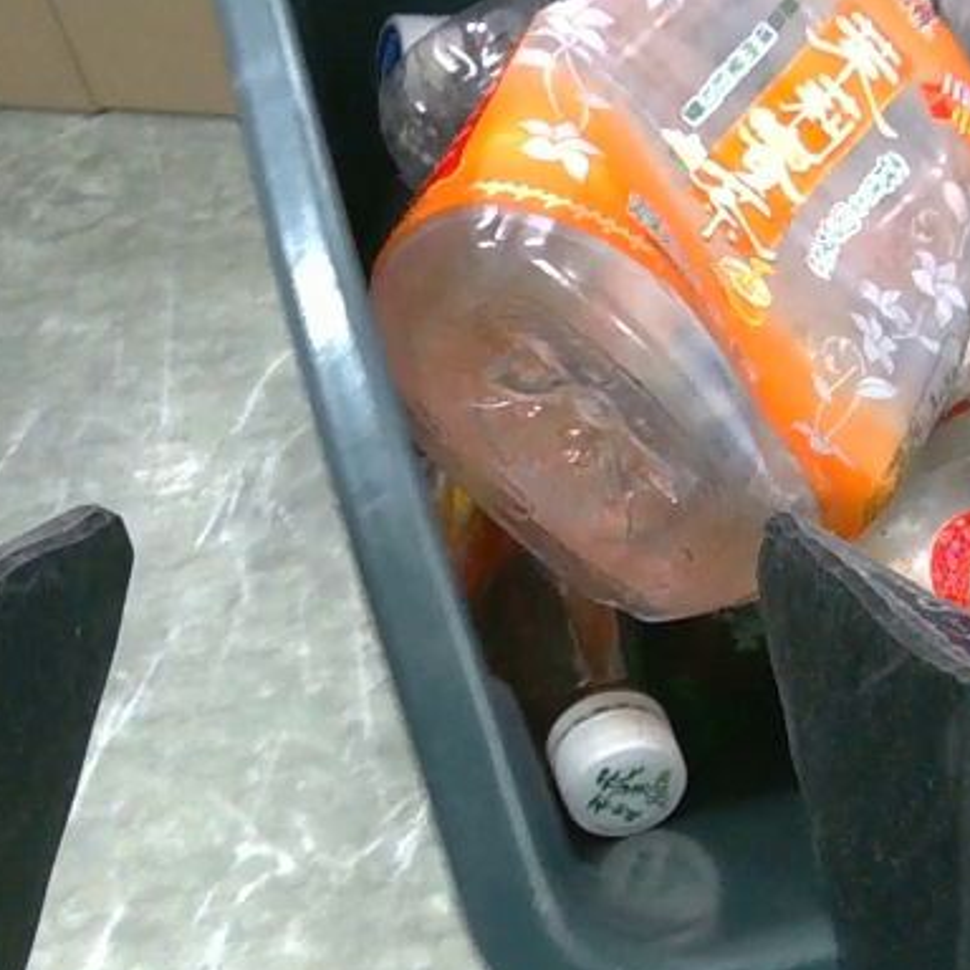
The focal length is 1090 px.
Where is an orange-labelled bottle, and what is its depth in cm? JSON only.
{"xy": [706, 221], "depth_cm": 20.8}
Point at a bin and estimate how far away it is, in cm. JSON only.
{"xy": [301, 246], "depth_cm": 15.3}
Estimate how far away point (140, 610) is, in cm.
47.3
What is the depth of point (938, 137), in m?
0.235
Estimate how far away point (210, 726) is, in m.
0.456
